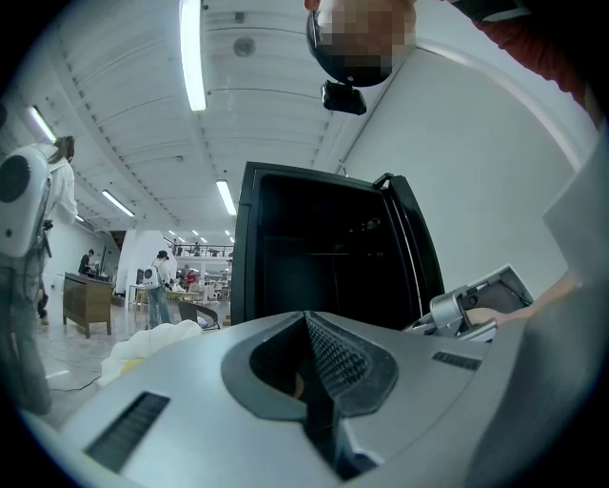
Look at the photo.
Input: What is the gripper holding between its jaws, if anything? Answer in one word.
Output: Nothing
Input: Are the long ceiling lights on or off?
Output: Switched on
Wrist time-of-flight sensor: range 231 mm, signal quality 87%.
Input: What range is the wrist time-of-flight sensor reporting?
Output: 231 mm
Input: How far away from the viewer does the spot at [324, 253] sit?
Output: ~0.59 m.
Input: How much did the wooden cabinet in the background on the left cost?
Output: I can't tell its price from a photo.
